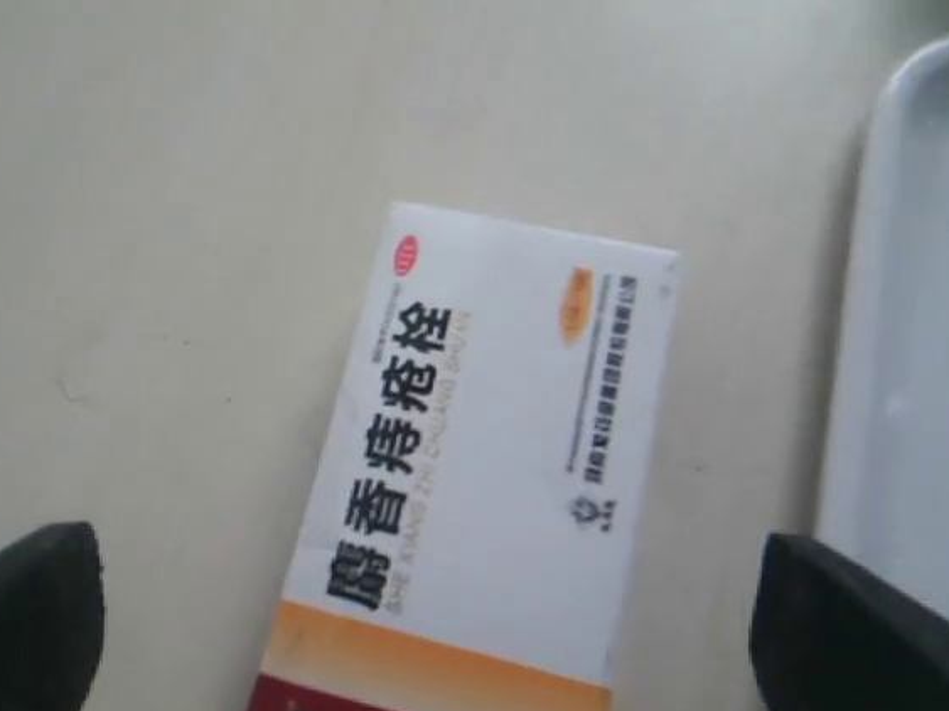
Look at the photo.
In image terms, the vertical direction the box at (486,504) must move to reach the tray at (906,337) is up.
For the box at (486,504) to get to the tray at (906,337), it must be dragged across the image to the right.
